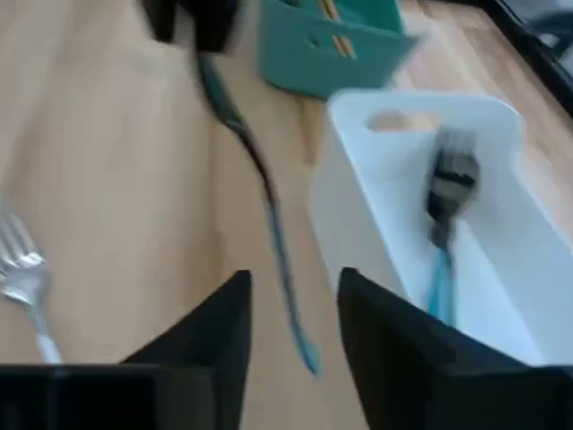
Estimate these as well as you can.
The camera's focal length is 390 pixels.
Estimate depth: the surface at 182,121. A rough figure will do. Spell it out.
three hundred six millimetres

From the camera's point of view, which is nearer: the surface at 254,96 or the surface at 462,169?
the surface at 462,169

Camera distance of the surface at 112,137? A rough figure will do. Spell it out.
two hundred eighty millimetres

